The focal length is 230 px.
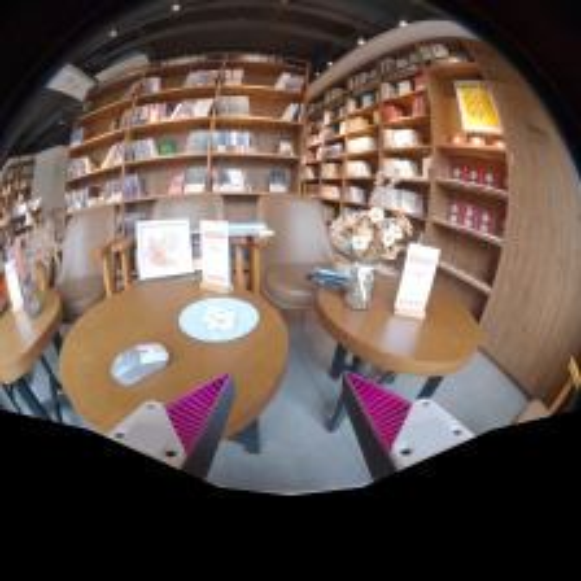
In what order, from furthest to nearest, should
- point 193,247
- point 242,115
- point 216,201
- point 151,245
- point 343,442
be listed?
point 242,115 > point 216,201 > point 193,247 > point 151,245 > point 343,442

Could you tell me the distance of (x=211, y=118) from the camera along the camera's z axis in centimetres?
148.9

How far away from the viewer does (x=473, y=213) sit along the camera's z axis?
55.04 inches

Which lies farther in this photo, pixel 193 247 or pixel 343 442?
pixel 193 247

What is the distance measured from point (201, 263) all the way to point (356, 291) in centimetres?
80.7

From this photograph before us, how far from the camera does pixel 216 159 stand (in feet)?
6.212

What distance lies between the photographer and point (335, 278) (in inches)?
30.73

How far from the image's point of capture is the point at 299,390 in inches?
40.20

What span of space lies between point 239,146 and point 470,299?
252.5 cm

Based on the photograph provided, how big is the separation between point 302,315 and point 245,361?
128.6cm

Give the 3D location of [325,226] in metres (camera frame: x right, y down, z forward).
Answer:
(0.223, -0.400, 1.406)

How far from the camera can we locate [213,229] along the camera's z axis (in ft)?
1.997

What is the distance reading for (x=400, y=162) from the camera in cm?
186.6

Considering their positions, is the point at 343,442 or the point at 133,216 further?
the point at 133,216

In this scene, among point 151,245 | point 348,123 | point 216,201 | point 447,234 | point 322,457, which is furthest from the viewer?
point 348,123

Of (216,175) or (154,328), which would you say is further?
(216,175)

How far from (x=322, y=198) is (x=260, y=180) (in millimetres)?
1679

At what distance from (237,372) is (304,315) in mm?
1320

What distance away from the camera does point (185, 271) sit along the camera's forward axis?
1.032 m

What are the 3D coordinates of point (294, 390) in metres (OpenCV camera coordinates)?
(0.018, 0.485, 1.019)

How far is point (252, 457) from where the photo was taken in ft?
2.175

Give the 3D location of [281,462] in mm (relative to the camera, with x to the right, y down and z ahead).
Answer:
(-34, 641, 655)

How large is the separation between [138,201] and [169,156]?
51.9 centimetres
